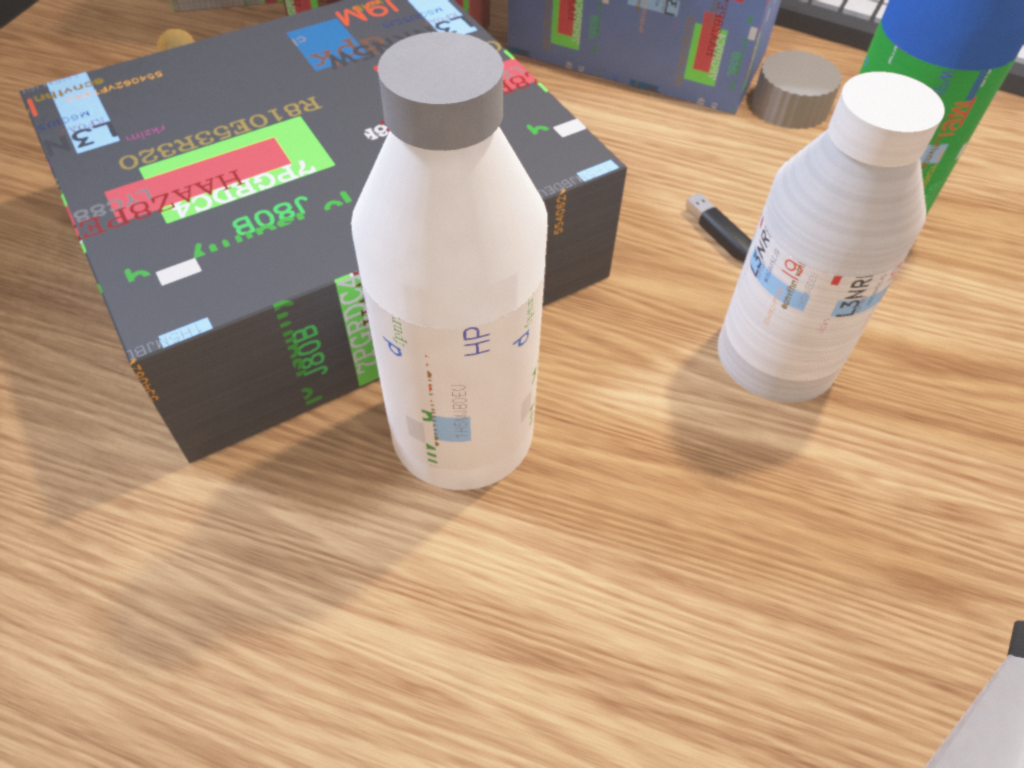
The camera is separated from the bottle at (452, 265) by 21.3 cm.
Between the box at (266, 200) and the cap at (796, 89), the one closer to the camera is the box.
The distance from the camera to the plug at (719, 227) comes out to 37.9 cm.
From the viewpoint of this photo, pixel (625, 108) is 44.7 cm away.
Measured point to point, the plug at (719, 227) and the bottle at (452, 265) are 20.6 cm apart.
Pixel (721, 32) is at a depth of 41.4 cm.
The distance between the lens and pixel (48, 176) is 40.6 cm.
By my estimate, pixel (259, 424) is 31.4 cm from the camera.
